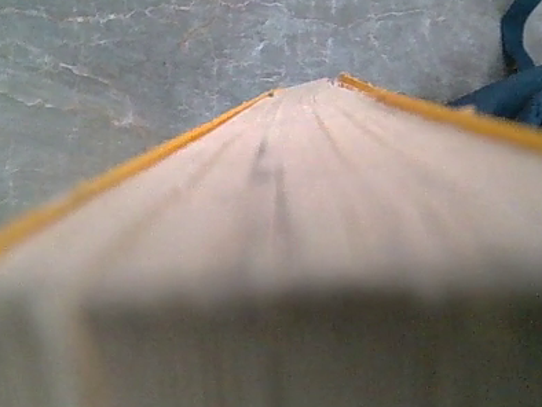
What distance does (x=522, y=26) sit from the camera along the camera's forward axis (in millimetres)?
422

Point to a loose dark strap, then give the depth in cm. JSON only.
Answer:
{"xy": [526, 3], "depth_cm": 40.9}

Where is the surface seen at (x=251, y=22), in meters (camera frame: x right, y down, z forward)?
(-0.011, -0.104, 0.322)

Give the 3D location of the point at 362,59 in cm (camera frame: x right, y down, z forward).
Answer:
(6.0, -9.3, 35.6)

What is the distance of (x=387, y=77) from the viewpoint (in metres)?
0.365

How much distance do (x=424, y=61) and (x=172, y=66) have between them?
0.182 m

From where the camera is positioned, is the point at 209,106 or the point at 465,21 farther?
the point at 465,21

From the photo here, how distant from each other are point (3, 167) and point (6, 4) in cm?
7.6

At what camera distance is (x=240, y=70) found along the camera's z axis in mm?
316

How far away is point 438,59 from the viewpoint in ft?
1.270

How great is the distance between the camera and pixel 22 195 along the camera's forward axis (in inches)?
10.25

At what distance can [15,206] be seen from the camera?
259mm

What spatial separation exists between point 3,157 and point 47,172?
2.0 cm

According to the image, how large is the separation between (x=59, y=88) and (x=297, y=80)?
13.5 centimetres

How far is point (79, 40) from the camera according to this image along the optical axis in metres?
0.278

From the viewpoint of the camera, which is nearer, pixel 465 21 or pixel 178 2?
pixel 178 2

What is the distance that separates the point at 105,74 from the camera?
282 mm
